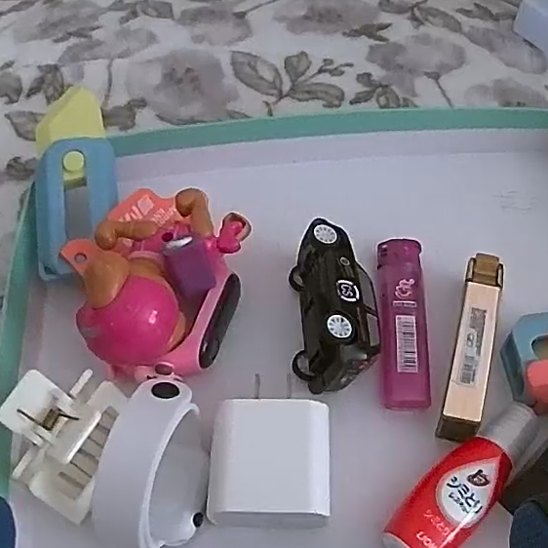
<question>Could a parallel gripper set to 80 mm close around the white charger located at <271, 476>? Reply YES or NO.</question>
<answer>YES</answer>
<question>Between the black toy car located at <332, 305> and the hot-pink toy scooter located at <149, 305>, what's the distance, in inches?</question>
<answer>about 2.7 in</answer>
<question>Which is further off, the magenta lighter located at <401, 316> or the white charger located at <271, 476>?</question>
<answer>the magenta lighter</answer>
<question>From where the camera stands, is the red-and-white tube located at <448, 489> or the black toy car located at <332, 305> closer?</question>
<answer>the red-and-white tube</answer>
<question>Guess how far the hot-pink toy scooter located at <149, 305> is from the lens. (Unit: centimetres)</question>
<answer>about 21.4 cm</answer>
